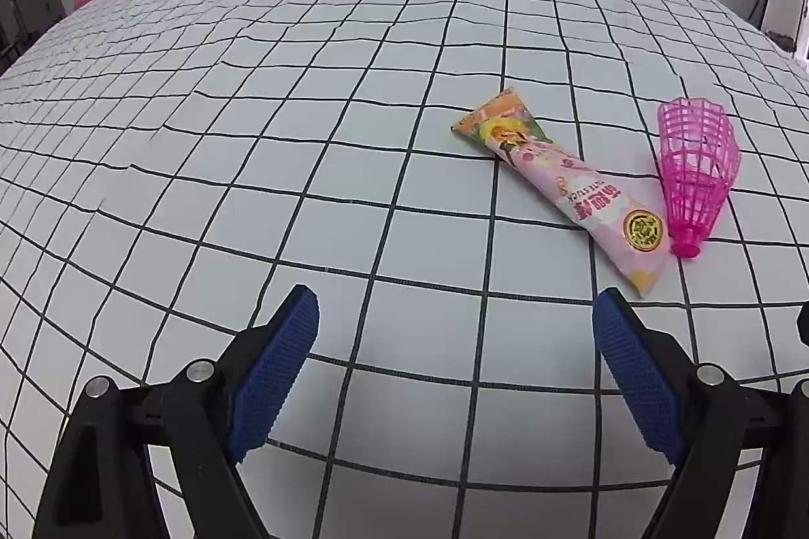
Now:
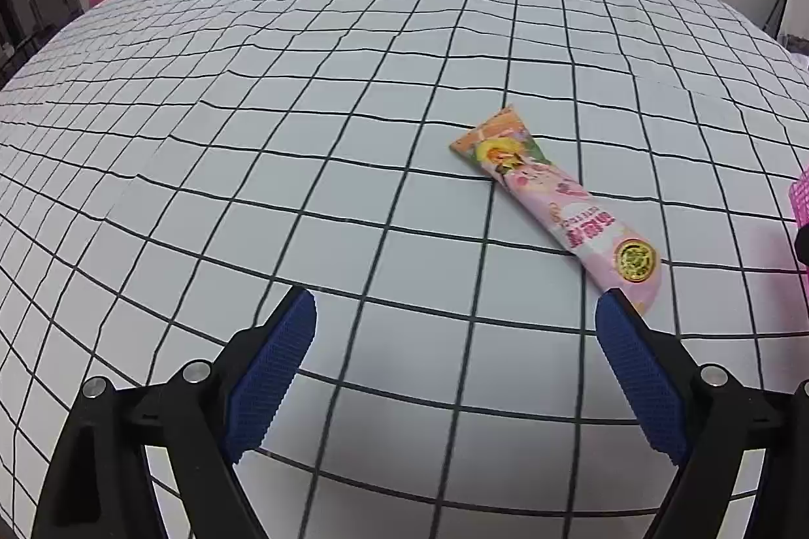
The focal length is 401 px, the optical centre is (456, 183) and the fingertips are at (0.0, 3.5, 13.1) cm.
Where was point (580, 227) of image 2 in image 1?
[588, 199]
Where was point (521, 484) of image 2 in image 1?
[543, 460]
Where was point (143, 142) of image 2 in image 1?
[135, 133]
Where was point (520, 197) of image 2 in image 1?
[526, 173]
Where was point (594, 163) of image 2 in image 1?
[594, 143]
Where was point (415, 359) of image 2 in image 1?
[429, 337]
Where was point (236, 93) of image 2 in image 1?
[231, 82]
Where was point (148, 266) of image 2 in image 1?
[143, 255]
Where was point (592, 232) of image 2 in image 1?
[599, 204]
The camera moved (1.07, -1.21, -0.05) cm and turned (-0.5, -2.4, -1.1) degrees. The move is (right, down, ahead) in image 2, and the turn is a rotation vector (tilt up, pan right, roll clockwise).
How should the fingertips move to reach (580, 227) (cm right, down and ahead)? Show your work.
In image 1: (588, 199)
Lens distortion: small
With the camera's turn undone = (588, 199) rotated by (0.5, 2.4, 1.1) degrees = (607, 198)
Disparity in y = 198 - 227 = -29 px
Pixels from centre = 198 - 183 = 15 px
Depth = (focal length × move down - pixels from centre × move ahead) / disparity = (401 × (-1.21) - 15 × (-0.05)) / (-29) = (-485.21 - (-0.75)) / (-29) = -484.46 / (-29) = 16.7 cm
Right of the camera ≈ 5.4 cm
Down from the camera ≈ 1.9 cm
Offset = (right, down, depth) - fingertips = (5.4, 1.9, 16.7) - (0.0, 3.5, 13.1) = (5.4, -1.6, 3.6) cm
If I closed now, would that point be between the fingertips? no
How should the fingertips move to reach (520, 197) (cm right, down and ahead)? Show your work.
In image 1: (526, 173)
Lens distortion: small
With the camera's turn undone = (526, 173) rotated by (0.5, 2.4, 1.1) degrees = (544, 171)
Disparity in y = 171 - 197 = -26 px
Pixels from centre = 171 - 183 = -12 px
Depth = (focal length × move down - pixels from centre × move ahead) / disparity = (401 × (-1.21) - (-12) × (-0.05)) / (-26) = (-485.21 - 0.6) / (-26) = -485.81 / (-26) = 18.7 cm
Right of the camera = (x - centre x) × depth / focal length = (520 - 456) × 18.7 / 401 = 3.0 cm
Down from the camera = (y - centre y) × depth / focal length = (197 - 183) × 18.7 / 401 = 0.7 cm
Offset = (right, down, depth) - fingertips = (3.0, 0.7, 18.7) - (0.0, 3.5, 13.1) = (3.0, -2.8, 5.6) cm
If I closed now, would that point be between the fingertips? no
